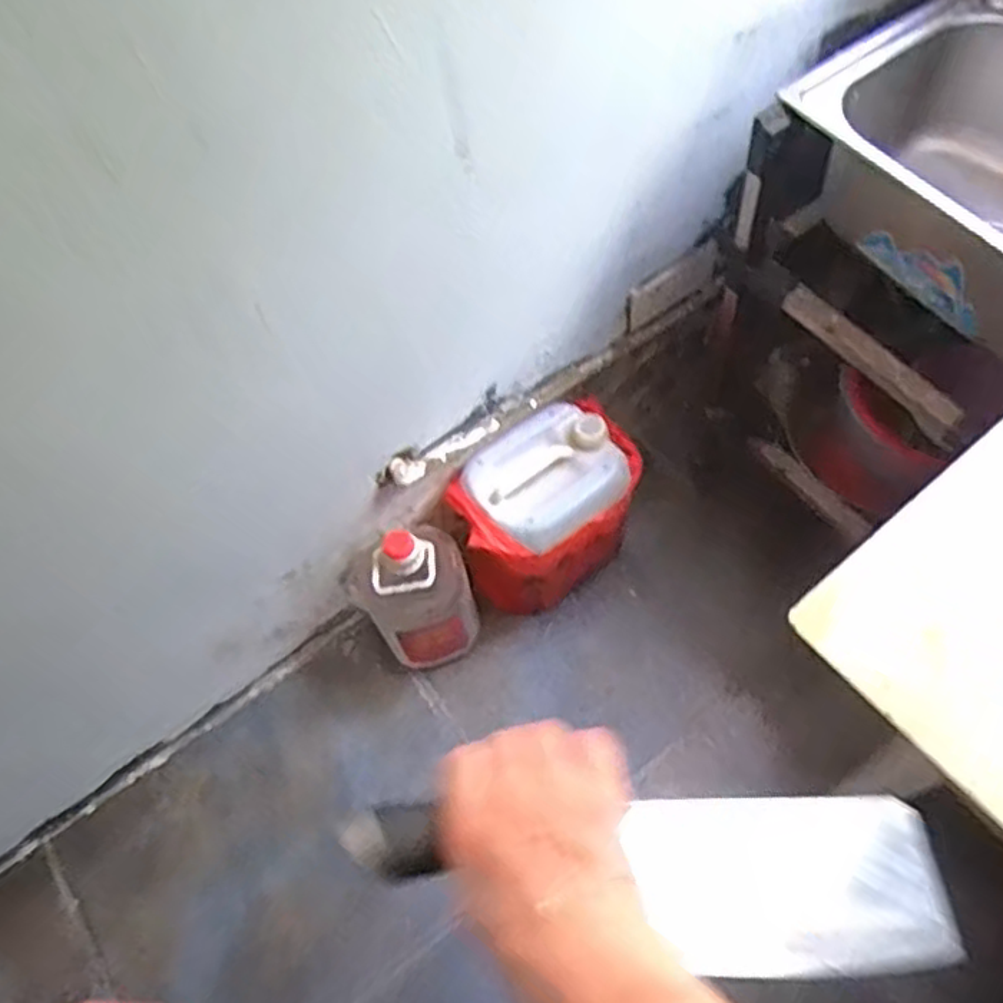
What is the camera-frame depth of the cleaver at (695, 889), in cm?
39.9
